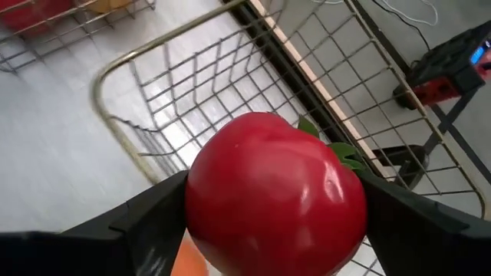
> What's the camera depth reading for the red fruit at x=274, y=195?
Approximately 3.2 in
